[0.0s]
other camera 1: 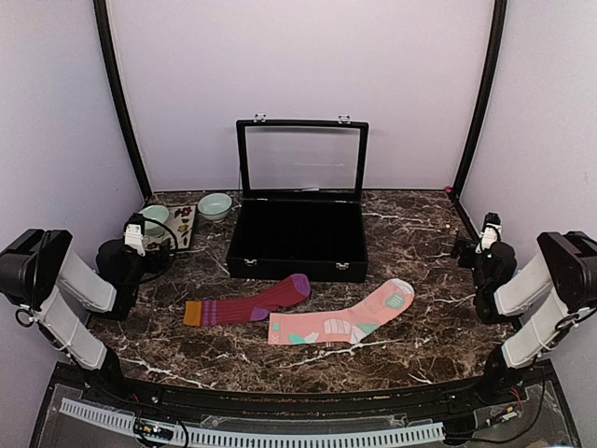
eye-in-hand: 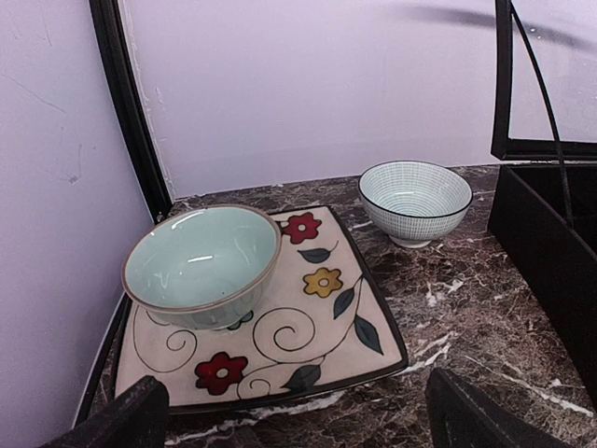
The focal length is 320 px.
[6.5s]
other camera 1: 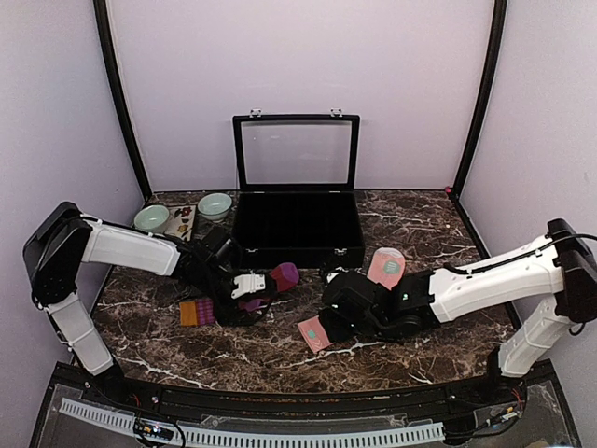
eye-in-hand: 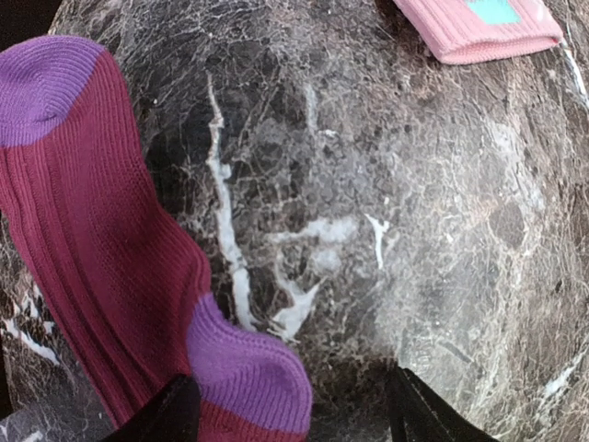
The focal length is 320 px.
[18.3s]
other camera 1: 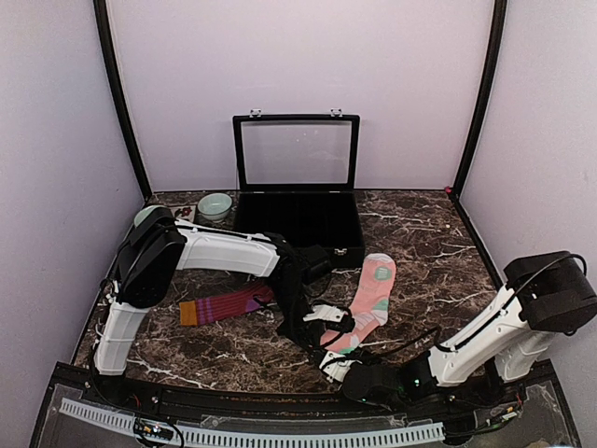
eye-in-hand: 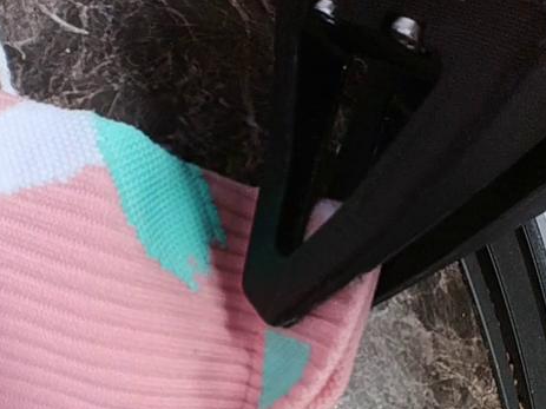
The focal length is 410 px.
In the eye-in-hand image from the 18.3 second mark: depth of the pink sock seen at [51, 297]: 0.07 metres
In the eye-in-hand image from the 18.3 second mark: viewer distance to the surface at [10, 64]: 0.09 metres
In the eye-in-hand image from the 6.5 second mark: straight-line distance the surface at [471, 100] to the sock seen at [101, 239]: 0.14 metres
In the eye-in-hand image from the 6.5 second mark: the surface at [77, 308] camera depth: 0.09 metres
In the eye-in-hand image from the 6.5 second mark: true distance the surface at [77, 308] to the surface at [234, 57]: 0.11 metres
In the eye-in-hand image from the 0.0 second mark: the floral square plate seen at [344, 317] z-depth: 0.23 metres
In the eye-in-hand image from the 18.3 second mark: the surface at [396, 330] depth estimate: 0.12 metres
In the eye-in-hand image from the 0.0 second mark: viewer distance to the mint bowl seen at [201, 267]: 0.26 metres
